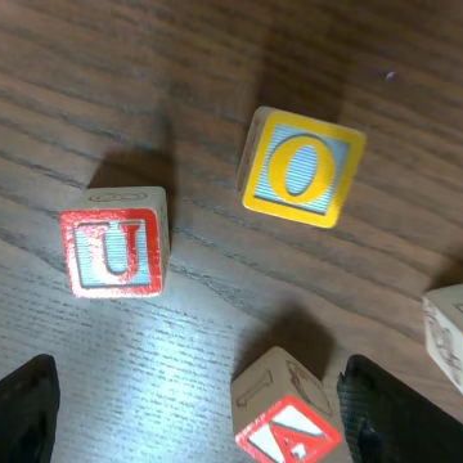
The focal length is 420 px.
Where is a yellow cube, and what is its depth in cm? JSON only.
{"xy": [302, 149], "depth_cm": 12.1}
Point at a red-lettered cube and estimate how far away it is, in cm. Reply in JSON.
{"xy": [113, 225], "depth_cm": 12.8}
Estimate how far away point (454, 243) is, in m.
0.160
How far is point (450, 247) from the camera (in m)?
0.160
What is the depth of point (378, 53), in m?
0.139
